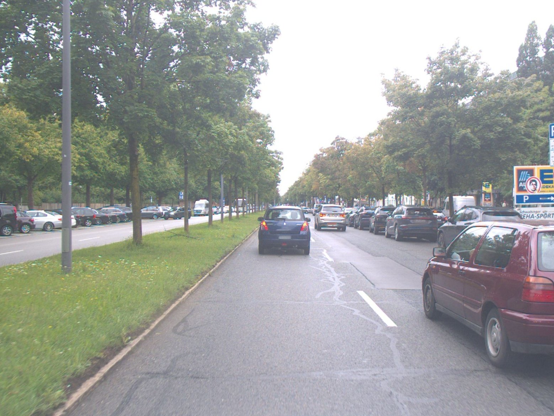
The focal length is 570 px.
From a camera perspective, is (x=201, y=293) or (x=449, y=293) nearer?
(x=449, y=293)

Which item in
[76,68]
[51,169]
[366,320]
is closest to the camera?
[366,320]

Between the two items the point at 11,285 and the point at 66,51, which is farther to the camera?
the point at 66,51

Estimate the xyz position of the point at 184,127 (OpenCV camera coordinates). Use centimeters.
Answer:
(-328, -271, 2043)

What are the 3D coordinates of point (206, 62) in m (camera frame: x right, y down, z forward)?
(-1.60, -3.12, 12.98)

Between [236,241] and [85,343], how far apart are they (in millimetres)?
16010

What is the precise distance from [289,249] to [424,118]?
15.2 meters

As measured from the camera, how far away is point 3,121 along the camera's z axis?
35.3 m

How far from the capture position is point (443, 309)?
7456 mm

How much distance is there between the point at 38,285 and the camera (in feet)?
30.3

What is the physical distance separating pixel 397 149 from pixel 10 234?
76.7ft

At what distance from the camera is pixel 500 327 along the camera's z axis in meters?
5.69

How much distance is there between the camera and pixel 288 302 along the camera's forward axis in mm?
9233

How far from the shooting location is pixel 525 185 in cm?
1989

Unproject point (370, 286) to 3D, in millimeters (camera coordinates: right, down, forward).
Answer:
(1816, 1448, 11033)

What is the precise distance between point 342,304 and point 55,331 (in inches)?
182

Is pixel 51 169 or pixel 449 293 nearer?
pixel 449 293

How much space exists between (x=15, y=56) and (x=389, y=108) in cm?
1791

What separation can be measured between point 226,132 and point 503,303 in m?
18.4

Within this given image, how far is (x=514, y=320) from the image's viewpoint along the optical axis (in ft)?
17.5

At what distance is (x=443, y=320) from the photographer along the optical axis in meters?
7.52

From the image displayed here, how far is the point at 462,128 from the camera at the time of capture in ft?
80.9

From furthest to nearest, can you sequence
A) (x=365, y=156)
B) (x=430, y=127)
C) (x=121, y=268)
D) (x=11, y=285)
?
(x=365, y=156) → (x=430, y=127) → (x=121, y=268) → (x=11, y=285)
